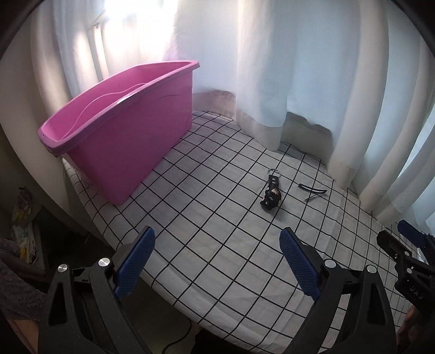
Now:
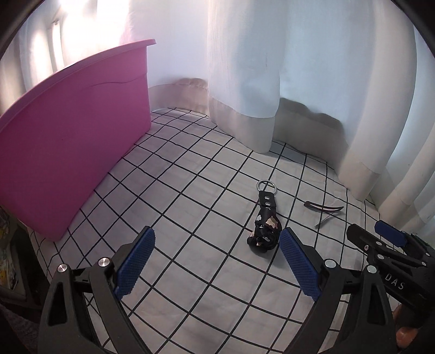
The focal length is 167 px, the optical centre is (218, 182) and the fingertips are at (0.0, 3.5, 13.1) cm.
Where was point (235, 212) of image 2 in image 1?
[253, 186]
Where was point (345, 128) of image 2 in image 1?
[333, 136]
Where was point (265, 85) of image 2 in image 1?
[277, 103]
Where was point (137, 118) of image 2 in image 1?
[184, 120]
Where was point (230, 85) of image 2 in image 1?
[253, 103]
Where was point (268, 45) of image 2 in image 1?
[280, 78]
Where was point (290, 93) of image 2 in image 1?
[294, 109]
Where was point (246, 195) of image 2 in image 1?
[260, 177]
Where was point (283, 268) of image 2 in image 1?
[282, 222]
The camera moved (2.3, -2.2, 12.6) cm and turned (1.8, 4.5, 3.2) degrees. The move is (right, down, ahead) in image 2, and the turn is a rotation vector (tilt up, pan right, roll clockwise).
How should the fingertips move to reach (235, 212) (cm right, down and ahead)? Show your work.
Match in image 1: (253, 186)
Lens distortion: small
With the camera's turn undone = (253, 186) rotated by (-1.8, -4.5, -3.2) degrees = (240, 190)
Disparity in y = 190 − 212 = -22 px
Pixels from centre = 190 − 182 = 8 px
Depth = (focal length × move down − pixels from centre × move ahead) ÷ disparity = (167 × (-2.2) − 8 × 12.6) ÷ (-22) = (-367.4 − 100.8) ÷ (-22) = -468.2 ÷ (-22) = 21.3 cm
Right of the camera ≈ 2.3 cm
Down from the camera ≈ 3.9 cm
From the fingertips = (right, down, depth) − fingertips = (2.3, 3.9, 21.3) − (0.0, 3.5, 13.1) = (2.3, 0.4, 8.2) cm
Would the fingertips close on that exact spot? no
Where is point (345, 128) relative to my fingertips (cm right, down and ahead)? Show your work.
Match in image 1: (333, 136)
Lens distortion: too large to triangulate
Estimated depth ≈ 21.2 cm
Right of the camera ≈ 21.8 cm
Down from the camera ≈ -9.1 cm
From the fingertips = (right, down, depth) − fingertips = (21.8, -9.1, 21.2) − (0.0, 3.5, 13.1) = (21.8, -12.6, 8.1) cm
Would the fingertips close on that exact spot? no
